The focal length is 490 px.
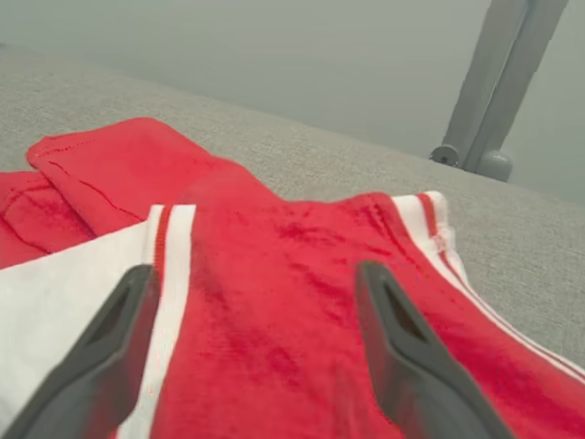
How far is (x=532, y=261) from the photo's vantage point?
0.953ft

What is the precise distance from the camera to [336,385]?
12.1cm

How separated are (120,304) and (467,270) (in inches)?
8.64

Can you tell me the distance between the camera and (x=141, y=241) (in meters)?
0.149

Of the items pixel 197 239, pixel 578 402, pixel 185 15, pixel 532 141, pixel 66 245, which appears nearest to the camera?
pixel 578 402

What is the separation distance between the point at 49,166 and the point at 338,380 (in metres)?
0.199

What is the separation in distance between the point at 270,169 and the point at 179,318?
0.204 m

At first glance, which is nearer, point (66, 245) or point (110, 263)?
point (110, 263)

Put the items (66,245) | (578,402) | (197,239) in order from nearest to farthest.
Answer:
1. (578,402)
2. (197,239)
3. (66,245)

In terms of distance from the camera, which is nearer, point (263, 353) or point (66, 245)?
point (263, 353)

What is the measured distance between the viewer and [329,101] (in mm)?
695

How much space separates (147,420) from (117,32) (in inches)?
30.14

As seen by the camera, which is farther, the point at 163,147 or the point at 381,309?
the point at 163,147

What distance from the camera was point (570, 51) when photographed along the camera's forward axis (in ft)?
1.887

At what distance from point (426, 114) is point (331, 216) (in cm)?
54.8

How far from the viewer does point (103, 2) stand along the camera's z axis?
0.739m

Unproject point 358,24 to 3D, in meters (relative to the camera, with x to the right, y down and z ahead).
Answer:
(0.079, -0.238, 0.627)

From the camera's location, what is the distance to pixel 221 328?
129 millimetres

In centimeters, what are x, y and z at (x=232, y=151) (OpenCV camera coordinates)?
(-4.2, -4.6, 34.2)

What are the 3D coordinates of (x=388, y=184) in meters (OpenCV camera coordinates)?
(0.062, -0.022, 0.335)

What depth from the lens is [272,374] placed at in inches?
4.78

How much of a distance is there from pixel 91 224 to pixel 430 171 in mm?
249

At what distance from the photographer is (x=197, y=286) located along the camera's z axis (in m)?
0.137
